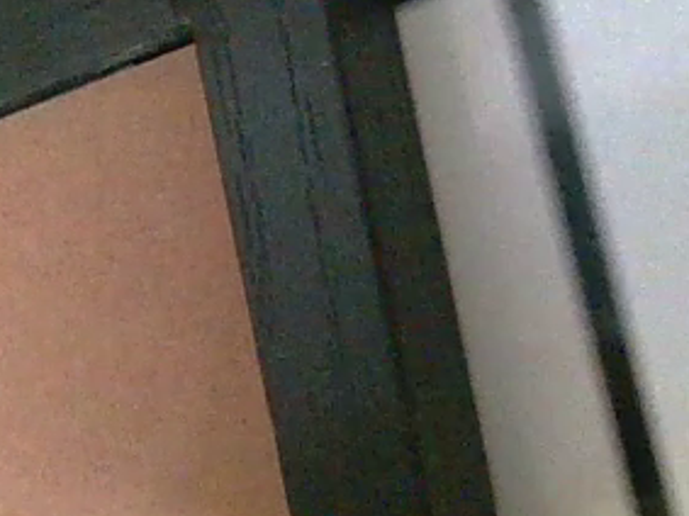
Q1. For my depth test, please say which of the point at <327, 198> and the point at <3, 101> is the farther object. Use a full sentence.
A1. Of the point at <327, 198> and the point at <3, 101>, the more remote from the camera is the point at <3, 101>.

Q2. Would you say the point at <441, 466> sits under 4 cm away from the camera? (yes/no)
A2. No

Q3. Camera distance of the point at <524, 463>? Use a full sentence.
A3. Measured from the camera, the point at <524, 463> is 9.7 cm away.

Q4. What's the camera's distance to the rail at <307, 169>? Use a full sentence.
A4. The distance from the camera to the rail at <307, 169> is 9.0 cm.

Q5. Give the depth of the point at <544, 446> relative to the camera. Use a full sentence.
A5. From where the picture was taken, the point at <544, 446> is about 9.6 cm away.

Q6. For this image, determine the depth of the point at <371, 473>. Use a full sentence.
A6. The point at <371, 473> lies at roughly 8.8 cm from the camera.

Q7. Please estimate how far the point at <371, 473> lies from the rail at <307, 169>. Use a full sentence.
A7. distance from the point at <371, 473> to the rail at <307, 169> is roughly 2.9 cm

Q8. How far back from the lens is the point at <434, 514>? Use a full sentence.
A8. In camera coordinates, the point at <434, 514> has a depth of 8.6 cm.

